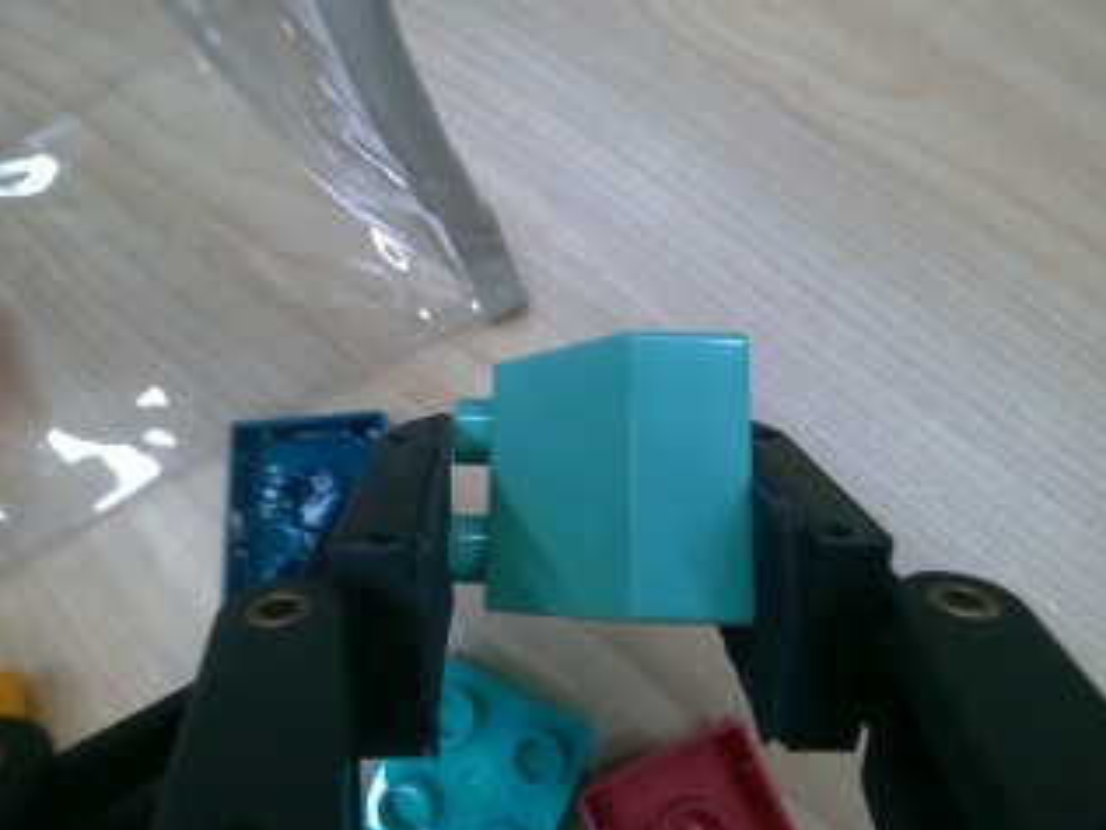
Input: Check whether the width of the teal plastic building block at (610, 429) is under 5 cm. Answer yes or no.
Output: Yes.
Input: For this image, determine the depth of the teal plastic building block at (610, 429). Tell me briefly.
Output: It's about 8.6 cm away.
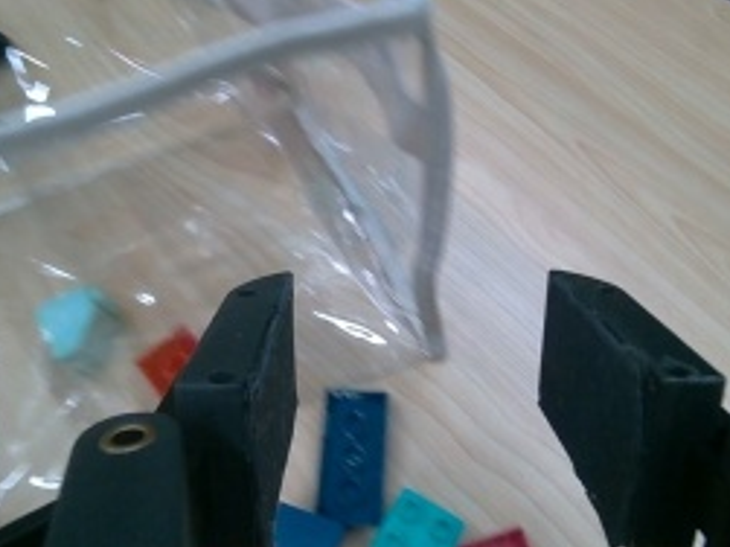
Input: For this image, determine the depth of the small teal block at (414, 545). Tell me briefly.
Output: It's about 27.2 cm away.
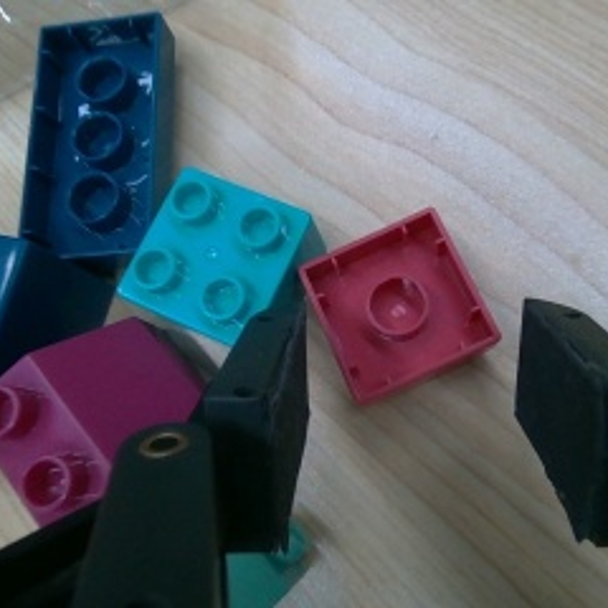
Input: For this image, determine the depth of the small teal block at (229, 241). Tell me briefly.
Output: It's about 11.3 cm away.
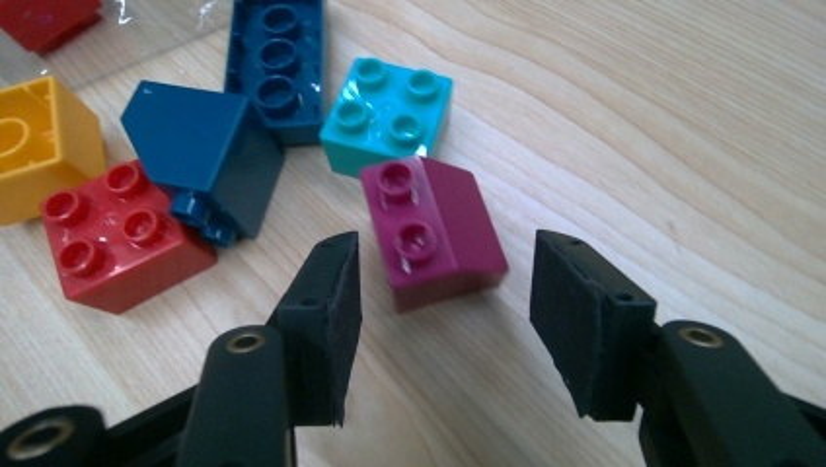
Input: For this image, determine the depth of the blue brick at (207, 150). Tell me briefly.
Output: It's about 10.4 cm away.
